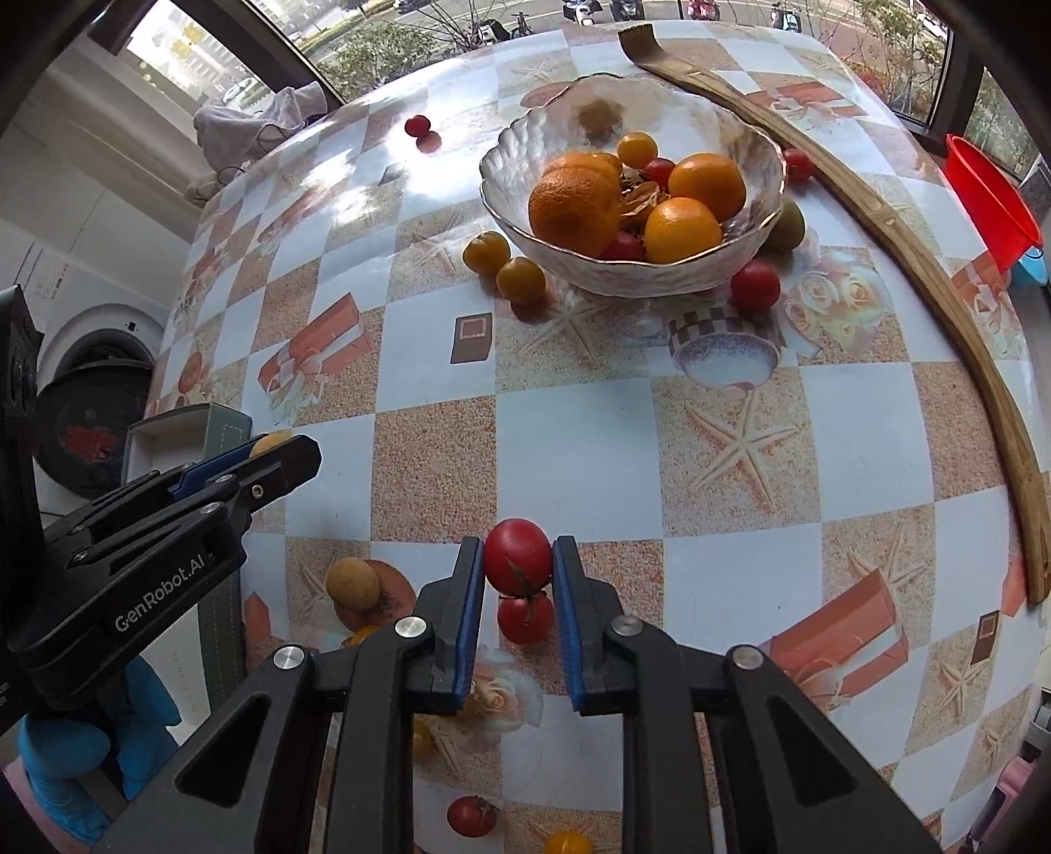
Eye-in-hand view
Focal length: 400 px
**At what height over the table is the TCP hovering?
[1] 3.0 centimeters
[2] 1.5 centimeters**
[1]

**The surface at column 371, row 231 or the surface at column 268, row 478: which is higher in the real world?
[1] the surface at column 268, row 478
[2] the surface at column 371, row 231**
[1]

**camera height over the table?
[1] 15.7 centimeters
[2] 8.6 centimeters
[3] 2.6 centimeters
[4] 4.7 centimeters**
[1]

